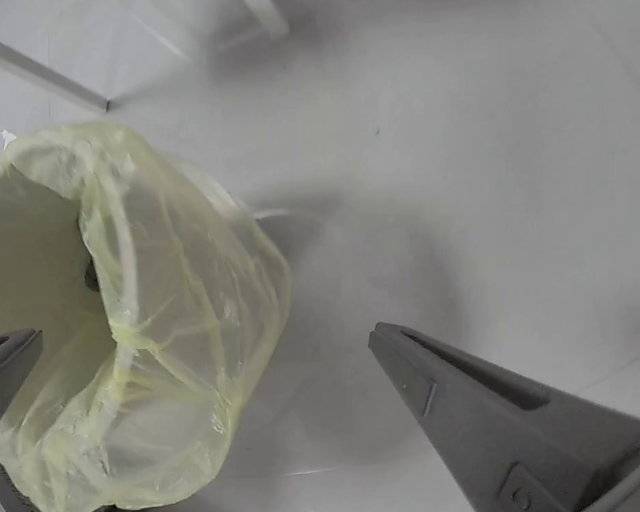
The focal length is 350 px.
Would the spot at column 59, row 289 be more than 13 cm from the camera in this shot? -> Yes
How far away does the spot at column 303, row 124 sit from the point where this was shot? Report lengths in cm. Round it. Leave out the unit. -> 38
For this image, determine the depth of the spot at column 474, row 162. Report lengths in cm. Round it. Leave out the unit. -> 34
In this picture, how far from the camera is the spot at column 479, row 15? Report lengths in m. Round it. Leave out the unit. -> 0.33
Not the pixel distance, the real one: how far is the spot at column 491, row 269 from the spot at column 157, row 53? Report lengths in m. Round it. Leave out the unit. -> 0.53
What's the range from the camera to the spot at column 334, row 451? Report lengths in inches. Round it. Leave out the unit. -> 14
